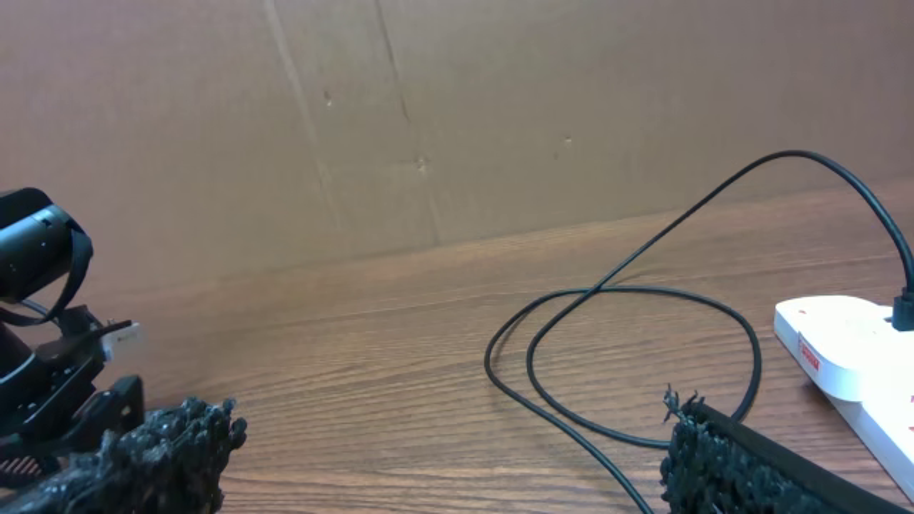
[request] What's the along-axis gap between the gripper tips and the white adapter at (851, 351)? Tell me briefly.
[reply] Estimated 6.1 in.
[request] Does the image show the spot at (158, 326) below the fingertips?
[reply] No.
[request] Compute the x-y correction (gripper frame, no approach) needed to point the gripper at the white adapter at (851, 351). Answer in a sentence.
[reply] The gripper should go 9.4 in to the right and 3.8 in down.
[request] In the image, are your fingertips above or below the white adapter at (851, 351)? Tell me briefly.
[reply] In the image, the fingertips are below the white adapter at (851, 351).
